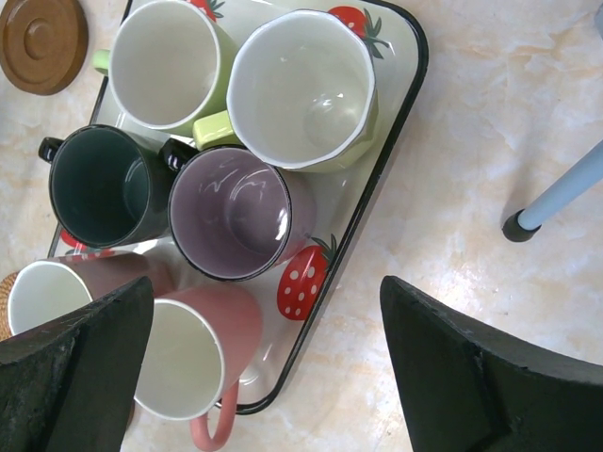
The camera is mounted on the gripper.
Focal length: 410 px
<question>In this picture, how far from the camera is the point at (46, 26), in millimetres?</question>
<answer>389 mm</answer>
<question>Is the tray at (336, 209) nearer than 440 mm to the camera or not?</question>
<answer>yes</answer>
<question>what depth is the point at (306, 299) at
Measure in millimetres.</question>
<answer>339 mm</answer>
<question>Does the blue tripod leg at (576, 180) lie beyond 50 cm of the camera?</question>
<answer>no</answer>
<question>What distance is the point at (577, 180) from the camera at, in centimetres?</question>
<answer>21.1 cm</answer>
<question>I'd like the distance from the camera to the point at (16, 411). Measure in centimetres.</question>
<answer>6.5 cm</answer>
